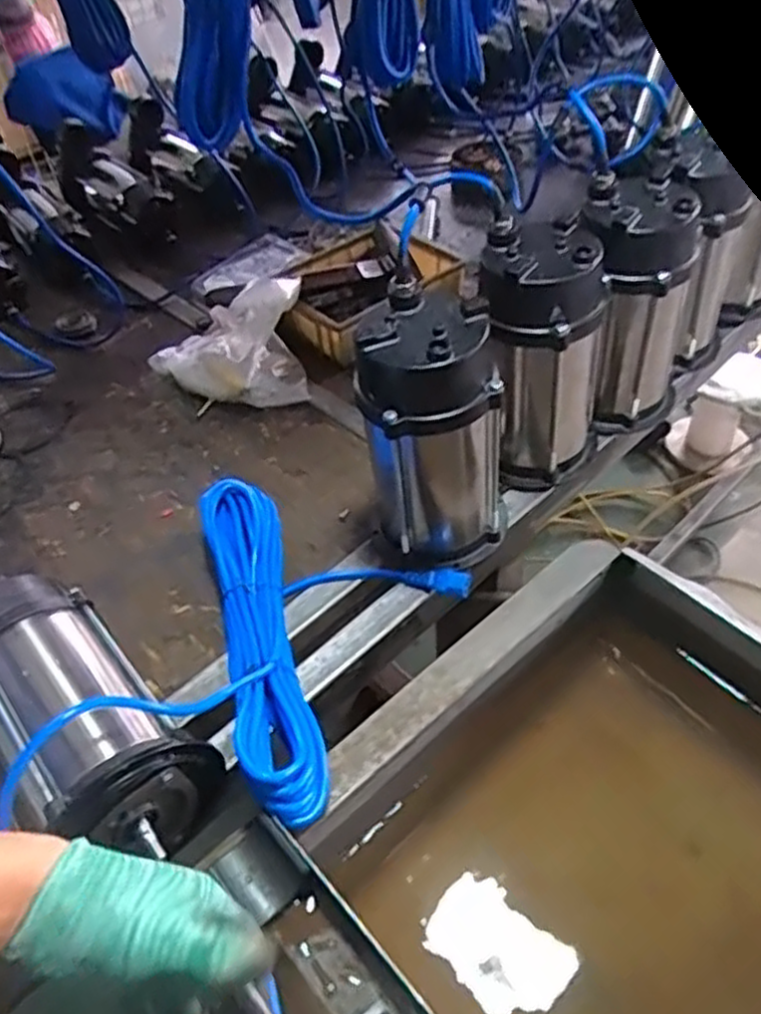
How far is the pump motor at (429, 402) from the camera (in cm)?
70.4
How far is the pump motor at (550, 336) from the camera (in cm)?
76.9
